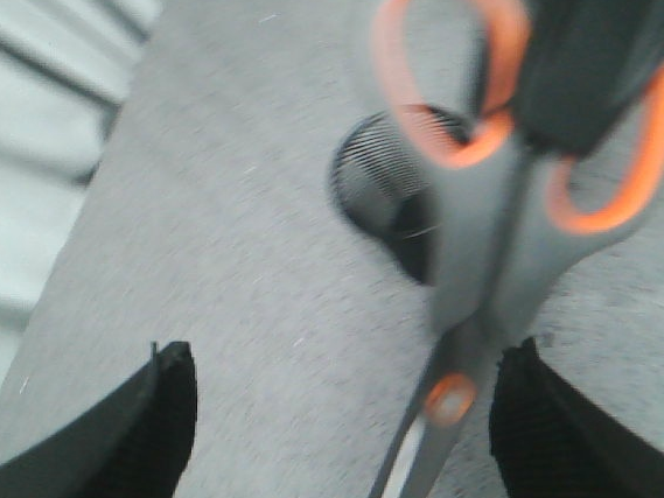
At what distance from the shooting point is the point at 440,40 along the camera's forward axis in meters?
0.466

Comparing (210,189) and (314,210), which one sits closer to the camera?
(314,210)

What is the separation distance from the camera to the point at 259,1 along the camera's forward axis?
0.579 metres

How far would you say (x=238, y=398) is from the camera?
0.418 metres

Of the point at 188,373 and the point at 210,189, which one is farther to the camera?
the point at 210,189

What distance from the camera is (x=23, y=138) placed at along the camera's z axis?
0.544 meters

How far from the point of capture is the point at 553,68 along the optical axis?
13.0 centimetres

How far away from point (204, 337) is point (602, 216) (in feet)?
1.185

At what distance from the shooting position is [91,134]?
1.998 ft

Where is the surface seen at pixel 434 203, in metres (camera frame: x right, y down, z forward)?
(0.027, -0.012, 0.148)

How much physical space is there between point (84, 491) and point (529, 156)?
115mm

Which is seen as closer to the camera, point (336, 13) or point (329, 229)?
point (329, 229)

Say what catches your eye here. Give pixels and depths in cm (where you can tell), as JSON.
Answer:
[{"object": "black mesh bucket", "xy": [382, 180]}, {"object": "scissors", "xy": [487, 258], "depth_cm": 14.6}]

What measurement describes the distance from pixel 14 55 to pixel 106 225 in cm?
17.3

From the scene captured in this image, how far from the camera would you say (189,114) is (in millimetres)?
557

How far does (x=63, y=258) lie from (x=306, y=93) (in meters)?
0.274

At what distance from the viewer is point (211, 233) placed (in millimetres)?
488

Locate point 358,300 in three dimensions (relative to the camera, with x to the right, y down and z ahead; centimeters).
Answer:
(1.9, 3.6, 40.7)
